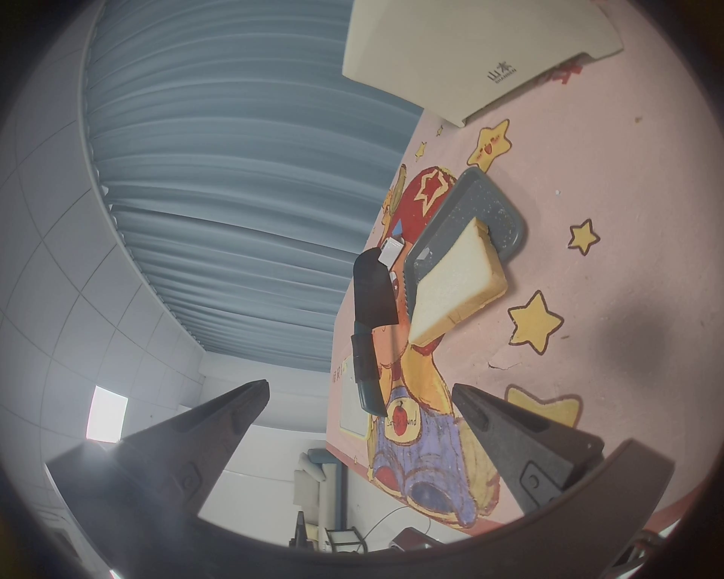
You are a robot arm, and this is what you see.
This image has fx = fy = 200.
Prompt: Which has the larger depth value, point (364,198) or point (493,198)?
Response: point (364,198)

Prompt: For my depth test, please say which of point (339,201) and point (339,468) is the farther object.
Response: point (339,468)

Prompt: Give the depth of point (475,342) relative to the camera.
Response: 141 millimeters

Prompt: the camera and point (345,357) more than 1400 millimeters apart? True or false?
Response: false

Prompt: How much distance separates the camera from point (388,344)?
Response: 303 millimeters

